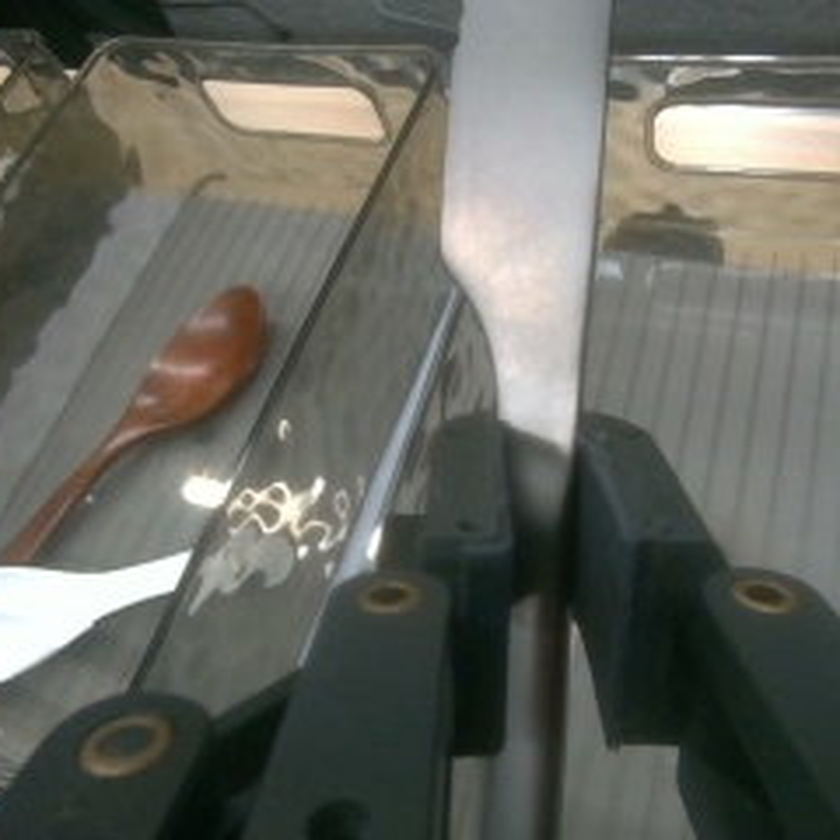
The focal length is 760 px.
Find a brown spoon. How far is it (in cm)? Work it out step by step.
Position in the image: (204, 365)
Opposite edges: (4, 564), (261, 307)
Apparent span = sqrt((261 - 4)**2 + (564 - 307)**2) = 363 px
Real span ~ 13.7 cm
Depth = focal length * real span / apparent span = 760 * 13.7 / 363 = 28.7 cm
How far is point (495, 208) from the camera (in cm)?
9.4
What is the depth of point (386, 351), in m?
0.261
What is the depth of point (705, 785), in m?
0.069
